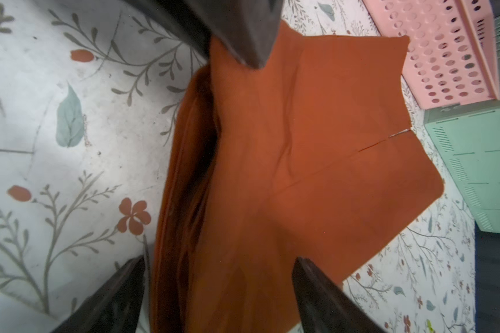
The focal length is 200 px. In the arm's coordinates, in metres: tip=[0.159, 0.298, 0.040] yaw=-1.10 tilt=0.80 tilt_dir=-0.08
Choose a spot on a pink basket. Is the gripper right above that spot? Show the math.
Pink basket: pixel (444, 15)
Where the gripper would land: (199, 251)
Error right in the picture ≈ 0.315 m
Error up in the picture ≈ 0.257 m
Picture right, in the arm's axes = (cos(yaw), sin(yaw)) = (cos(-1.10), sin(-1.10)) = (0.454, -0.891)
Picture up, in the arm's axes = (-sin(yaw), cos(yaw)) = (0.891, 0.454)
Move = error right · picture right + error up · picture up = 0.315 · (0.454, -0.891) + 0.257 · (0.891, 0.454) = (0.372, -0.164) m
New position = tip + move = (0.159, 0.298) + (0.372, -0.164) = (0.531, 0.134) m
Distance to move = √(0.372² + (-0.164)²) = 0.407 m
Lined up (within 0.02 m)? 0.407 ≥ 0.02, so no
